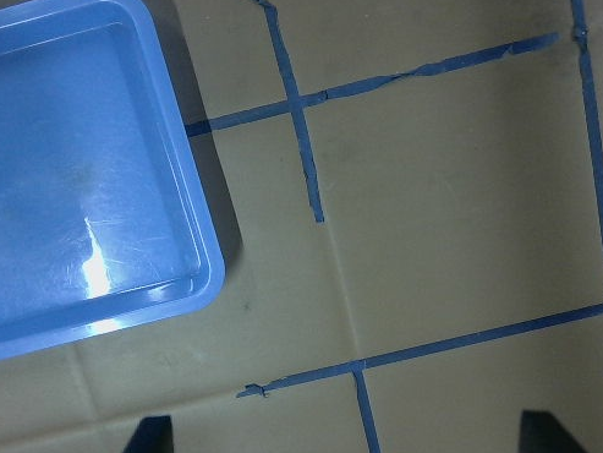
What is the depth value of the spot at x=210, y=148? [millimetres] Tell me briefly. I'd say 474 millimetres.
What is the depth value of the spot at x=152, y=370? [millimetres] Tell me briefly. I'd say 517 millimetres.
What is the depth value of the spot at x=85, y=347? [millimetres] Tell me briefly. I'd say 511 millimetres.
